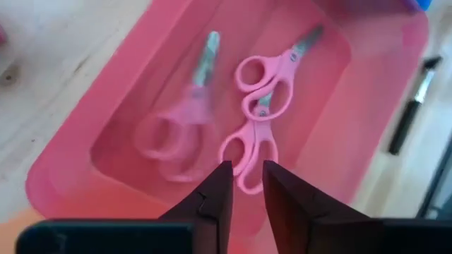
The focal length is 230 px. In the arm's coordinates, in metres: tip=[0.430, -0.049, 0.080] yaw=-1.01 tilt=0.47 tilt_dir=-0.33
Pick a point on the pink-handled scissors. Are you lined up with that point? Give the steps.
Pink-handled scissors: at (280, 65)
Spot straight below the gripper: (201, 145)
Offset right in the image ~ 0.071 m
Offset up in the image ~ 0.070 m
Image right, in the arm's axes = (cos(yaw), sin(yaw)) = (cos(-1.01), sin(-1.01)) = (0.532, -0.847)
Image up, in the arm's axes = (-sin(yaw), cos(yaw)) = (0.847, 0.532)
Move = offset right * image right + offset up * image up = 0.071 * (0.532, -0.847) + 0.070 * (0.847, 0.532) = (0.097, -0.023) m
Target = tip + move = (0.430, -0.049) + (0.097, -0.023) = (0.527, -0.072) m
Length of the move = sqrt(0.097**2 + (-0.023)**2) = 0.100 m
Lined up (within 0.02 m)? 0.100 >= 0.02, so no
